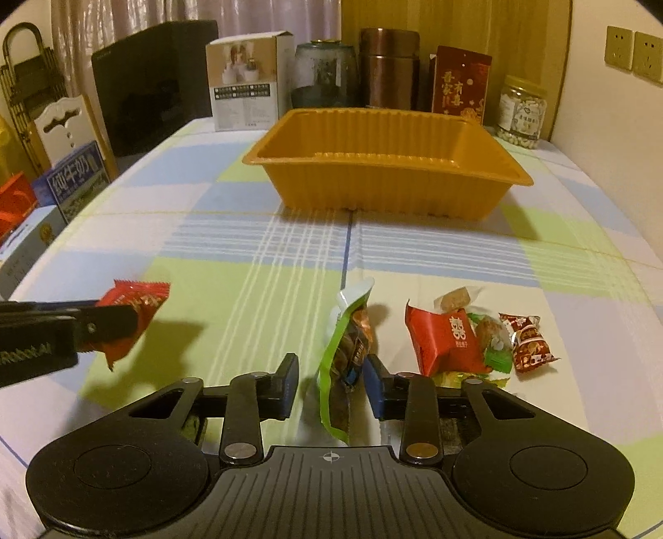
the spot at pixel 144,350 camera depth ... 19.1 centimeters.
the spot at pixel 373,53 depth estimate ... 42.7 centimeters.
depth reading for the spot at pixel 293,347 ... 19.8 centimeters.
range to the spot at pixel 511,310 ... 21.2 centimeters.
the spot at pixel 506,118 range from camera ... 47.4 centimeters.
3D dist the spot at pixel 511,310 to the spot at pixel 144,350 ... 27.7 centimeters.
camera depth of the spot at pixel 502,164 ... 27.6 centimeters.
